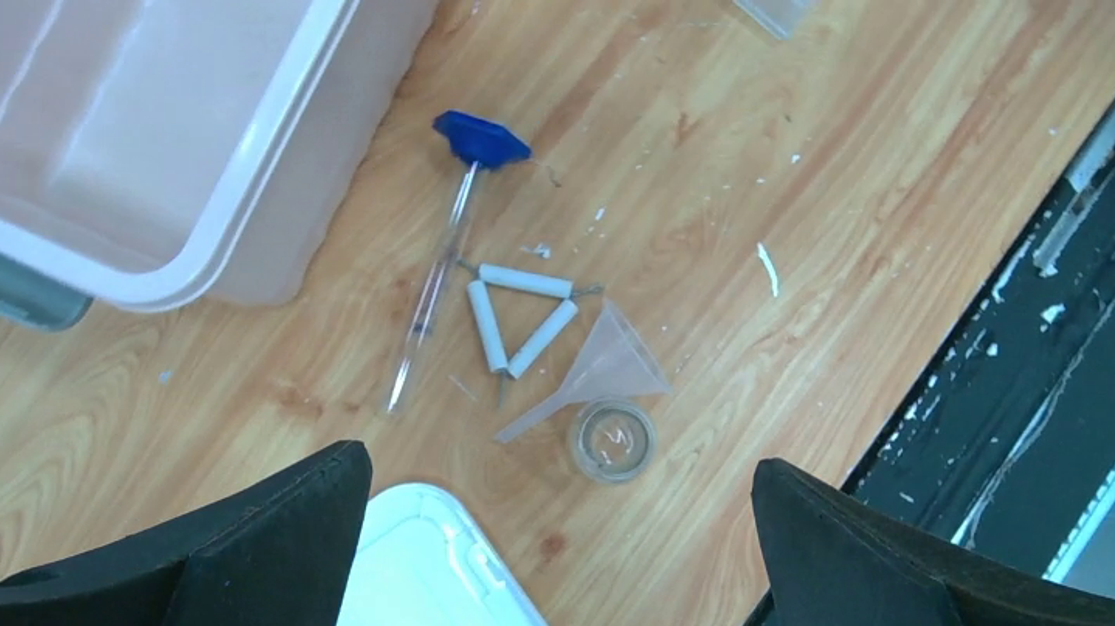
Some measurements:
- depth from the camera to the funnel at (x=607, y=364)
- 384 millimeters
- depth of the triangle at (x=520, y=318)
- 395 millimeters
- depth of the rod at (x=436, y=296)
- 395 millimeters
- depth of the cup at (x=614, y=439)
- 388 millimeters
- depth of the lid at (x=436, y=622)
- 376 millimeters
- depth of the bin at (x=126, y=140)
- 396 millimeters
